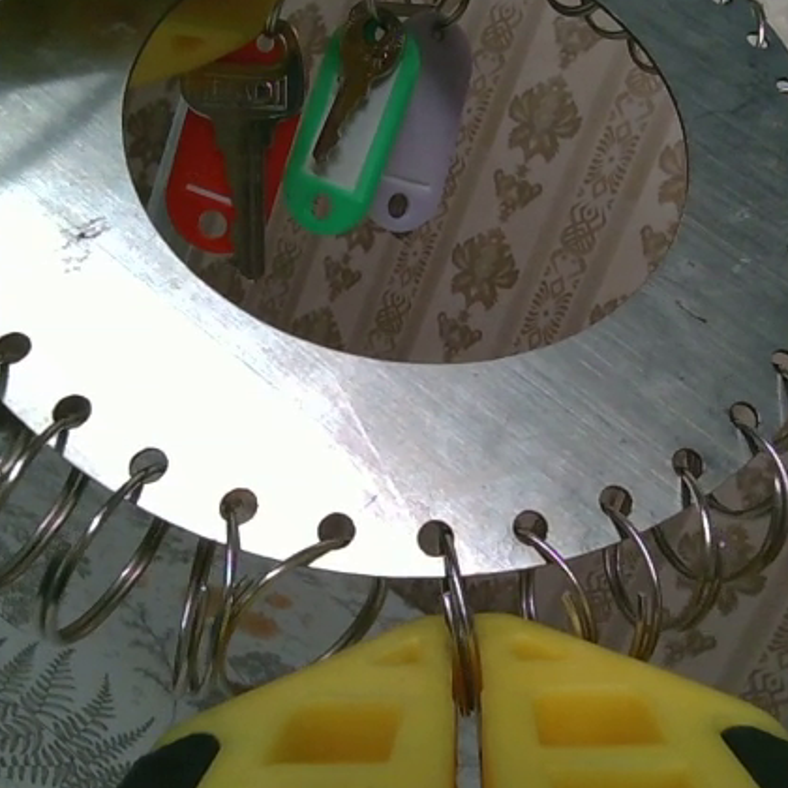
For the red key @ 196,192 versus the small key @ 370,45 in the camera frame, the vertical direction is down.
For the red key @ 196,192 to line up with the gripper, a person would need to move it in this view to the right.
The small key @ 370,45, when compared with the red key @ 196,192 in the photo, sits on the right.
